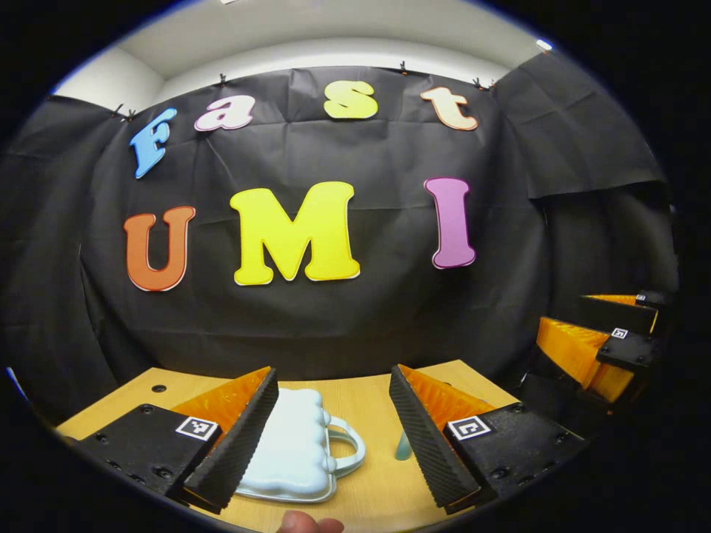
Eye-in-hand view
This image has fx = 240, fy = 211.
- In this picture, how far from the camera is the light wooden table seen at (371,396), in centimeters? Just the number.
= 53.2
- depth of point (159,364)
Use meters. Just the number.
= 0.503
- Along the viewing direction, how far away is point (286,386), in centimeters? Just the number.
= 56.6
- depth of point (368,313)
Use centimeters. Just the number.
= 60.4
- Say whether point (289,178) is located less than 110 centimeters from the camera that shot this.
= Yes.
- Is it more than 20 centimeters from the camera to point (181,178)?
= Yes.
